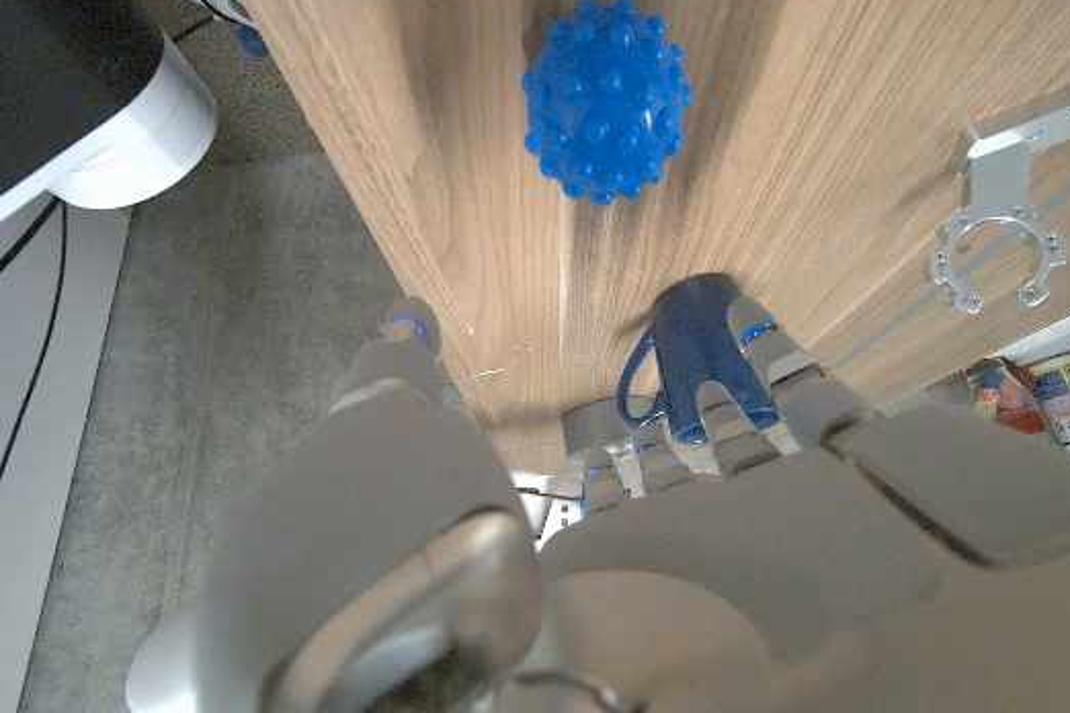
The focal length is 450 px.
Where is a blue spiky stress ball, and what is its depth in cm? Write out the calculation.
Location: (609, 99)
Opposite edges: (536, 65), (683, 142)
Apparent size = sqrt((683 - 536)^2 + (142 - 65)^2) = 166 px
Physical size ≈ 5.7 cm
Depth = focal length * physical size / apparent size = 450 * 5.7 / 166 = 15.5 cm
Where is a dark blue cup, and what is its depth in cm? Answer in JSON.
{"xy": [685, 361], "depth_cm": 32.3}
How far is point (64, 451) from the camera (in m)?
0.94
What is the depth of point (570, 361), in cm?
45.2
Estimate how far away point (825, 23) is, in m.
0.18
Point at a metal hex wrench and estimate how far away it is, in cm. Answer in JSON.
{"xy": [1009, 220], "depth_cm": 24.9}
